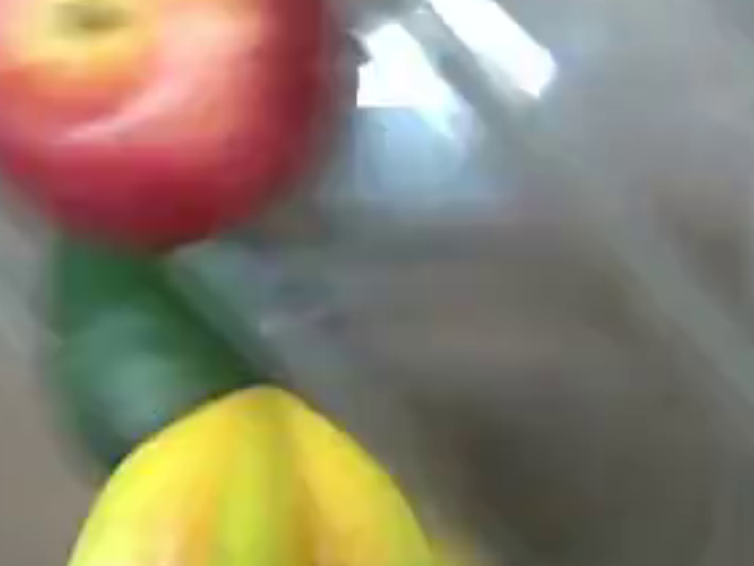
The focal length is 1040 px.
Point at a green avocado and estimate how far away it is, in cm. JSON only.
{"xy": [138, 355], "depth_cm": 26.7}
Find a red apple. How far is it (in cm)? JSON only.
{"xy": [127, 28], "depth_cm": 17.6}
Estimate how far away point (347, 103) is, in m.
0.329
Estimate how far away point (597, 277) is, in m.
0.325
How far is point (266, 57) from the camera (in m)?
0.179
